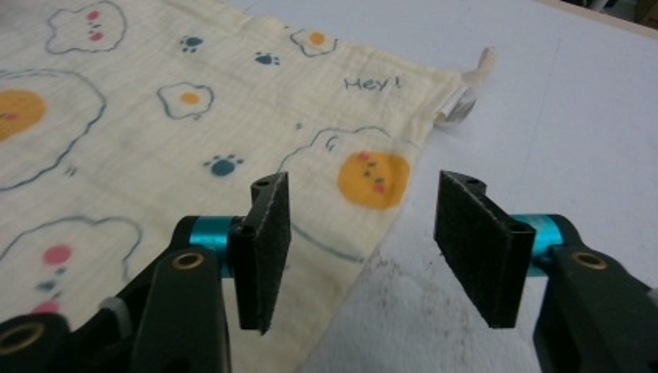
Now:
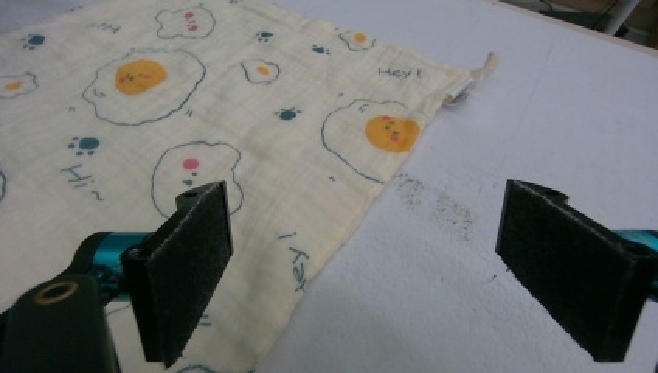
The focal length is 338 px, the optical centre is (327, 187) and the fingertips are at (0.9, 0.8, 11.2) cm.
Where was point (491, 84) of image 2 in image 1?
[490, 92]
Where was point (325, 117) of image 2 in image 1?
[279, 164]
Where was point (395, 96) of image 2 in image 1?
[371, 118]
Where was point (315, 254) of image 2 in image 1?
out of view
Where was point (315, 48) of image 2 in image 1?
[260, 58]
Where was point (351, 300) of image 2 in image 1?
out of view
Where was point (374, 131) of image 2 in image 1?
[350, 179]
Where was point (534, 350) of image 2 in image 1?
out of view
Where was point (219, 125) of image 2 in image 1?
[114, 188]
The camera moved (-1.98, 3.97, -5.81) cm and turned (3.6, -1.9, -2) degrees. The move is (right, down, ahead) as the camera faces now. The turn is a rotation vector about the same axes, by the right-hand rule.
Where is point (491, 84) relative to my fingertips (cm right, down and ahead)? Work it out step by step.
In image 1: (490, 92)
Lens distortion: small
Corrected for the turn = (490, 92) rotated by (-3.6, 1.9, 2) degrees = (504, 119)
Shift in y = 119 - 84 = 35 px
Pixels from centre = 119 - 187 = -68 px
Depth = (focal length * move down - pixels from centre * move ahead) / shift = (338 * 3.97 - (-68) * (-5.81)) / 35 = (1341.86 - 395.08) / 35 = 946.78 / 35 = 27.1 cm
Right of the camera = (x - centre x) * depth / focal length = (491 - 327) * 27.1 / 338 = 13.1 cm
Down from the camera = (y - centre y) * depth / focal length = (84 - 187) * 27.1 / 338 = -8.3 cm
From the fingertips = (right, down, depth) - fingertips = (13.1, -8.3, 27.1) - (0.9, 0.8, 11.2) = (12.2, -9.1, 15.9) cm
Is that point where the fingertips would close? no
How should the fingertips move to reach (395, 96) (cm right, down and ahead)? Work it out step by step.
In image 1: (371, 118)
Lens distortion: small
Corrected for the turn = (371, 118) rotated by (-3.6, 1.9, 2) degrees = (384, 141)
Shift in y = 141 - 96 = 45 px
Pixels from centre = 141 - 187 = -46 px
Depth = (focal length * move down - pixels from centre * move ahead) / shift = (338 * 3.97 - (-46) * (-5.81)) / 45 = (1341.86 - 267.26) / 45 = 1074.6 / 45 = 23.9 cm
Right of the camera = (x - centre x) * depth / focal length = (395 - 327) * 23.9 / 338 = 4.8 cm
Down from the camera = (y - centre y) * depth / focal length = (96 - 187) * 23.9 / 338 = -6.4 cm
From the fingertips = (right, down, depth) - fingertips = (4.8, -6.4, 23.9) - (0.9, 0.8, 11.2) = (3.9, -7.2, 12.7) cm
Is that point where the fingertips would close? no
